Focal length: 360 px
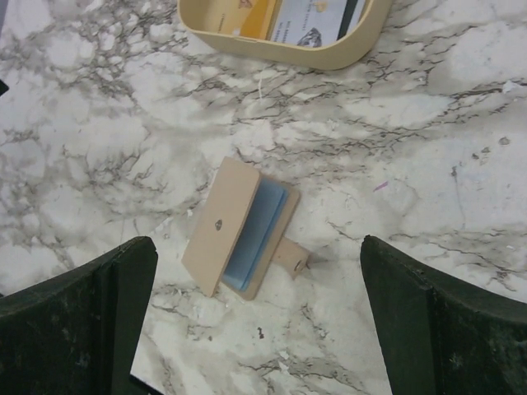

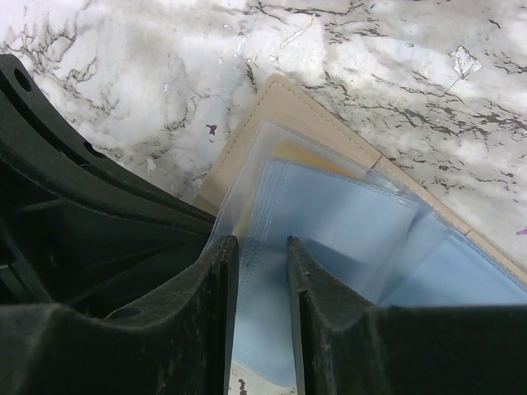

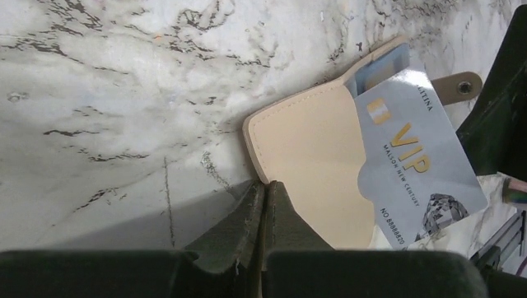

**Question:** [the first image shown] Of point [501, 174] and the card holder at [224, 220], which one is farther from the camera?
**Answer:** the card holder at [224, 220]

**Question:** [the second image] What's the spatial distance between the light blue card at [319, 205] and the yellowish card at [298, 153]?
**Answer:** approx. 2.6 centimetres

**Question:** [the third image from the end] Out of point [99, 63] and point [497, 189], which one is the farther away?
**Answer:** point [99, 63]

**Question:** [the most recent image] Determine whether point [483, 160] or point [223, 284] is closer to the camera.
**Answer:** point [223, 284]

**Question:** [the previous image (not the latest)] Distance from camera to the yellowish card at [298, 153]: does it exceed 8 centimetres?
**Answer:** yes

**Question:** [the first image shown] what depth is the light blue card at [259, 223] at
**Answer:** approx. 30.1 centimetres

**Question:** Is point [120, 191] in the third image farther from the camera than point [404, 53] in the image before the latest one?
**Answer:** no

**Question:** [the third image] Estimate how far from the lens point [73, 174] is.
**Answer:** approx. 10.3 centimetres

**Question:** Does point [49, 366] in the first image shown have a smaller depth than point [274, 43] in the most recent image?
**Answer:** yes

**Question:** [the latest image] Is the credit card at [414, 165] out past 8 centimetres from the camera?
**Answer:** yes

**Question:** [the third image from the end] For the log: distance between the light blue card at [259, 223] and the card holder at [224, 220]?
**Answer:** approx. 3.3 centimetres

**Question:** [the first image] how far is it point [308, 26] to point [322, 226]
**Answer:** approx. 16.8 centimetres

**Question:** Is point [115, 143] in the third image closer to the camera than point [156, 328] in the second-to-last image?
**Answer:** no

